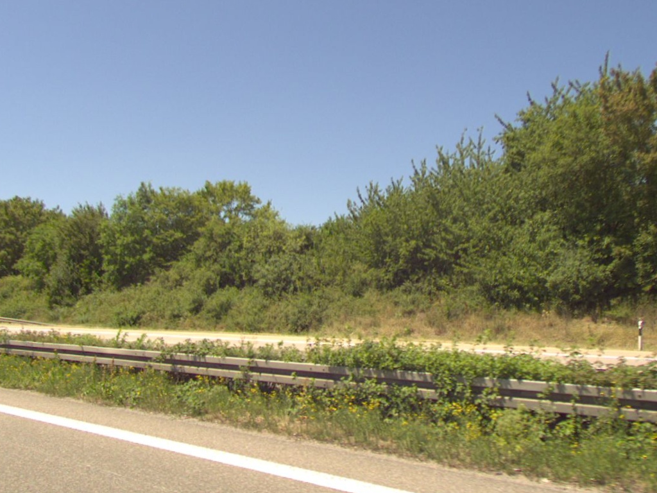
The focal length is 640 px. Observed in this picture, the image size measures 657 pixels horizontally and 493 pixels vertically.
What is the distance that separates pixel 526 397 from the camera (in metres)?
6.73

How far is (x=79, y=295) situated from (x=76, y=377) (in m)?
44.6

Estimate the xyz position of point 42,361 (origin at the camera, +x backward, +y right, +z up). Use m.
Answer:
(-13.34, -6.16, -2.40)

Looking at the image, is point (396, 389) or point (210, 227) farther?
point (210, 227)

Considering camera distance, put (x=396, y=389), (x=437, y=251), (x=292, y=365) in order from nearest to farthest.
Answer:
(x=396, y=389), (x=292, y=365), (x=437, y=251)

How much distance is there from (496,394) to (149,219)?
48752mm

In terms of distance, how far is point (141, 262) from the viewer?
5109 cm

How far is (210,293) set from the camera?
4477cm

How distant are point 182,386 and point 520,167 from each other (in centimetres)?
2950

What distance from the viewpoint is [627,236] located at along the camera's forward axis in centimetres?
2969

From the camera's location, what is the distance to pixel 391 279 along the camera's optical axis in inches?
1396

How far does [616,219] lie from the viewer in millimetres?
28205

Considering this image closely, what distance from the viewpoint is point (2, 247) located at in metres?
68.1

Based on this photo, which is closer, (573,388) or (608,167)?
(573,388)

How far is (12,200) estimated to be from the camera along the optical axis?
71719mm

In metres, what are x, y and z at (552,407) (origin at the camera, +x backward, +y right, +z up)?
(-6.44, 2.24, -1.57)

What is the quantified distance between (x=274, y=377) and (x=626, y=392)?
4.50 m

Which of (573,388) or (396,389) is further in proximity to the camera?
(396,389)

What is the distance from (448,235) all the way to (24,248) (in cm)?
5134

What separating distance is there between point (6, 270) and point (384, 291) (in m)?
47.6

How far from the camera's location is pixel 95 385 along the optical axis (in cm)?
1073

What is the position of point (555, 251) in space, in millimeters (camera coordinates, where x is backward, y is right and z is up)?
(-29358, 10203, -283)

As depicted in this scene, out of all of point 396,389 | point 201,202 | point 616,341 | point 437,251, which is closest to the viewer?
point 396,389
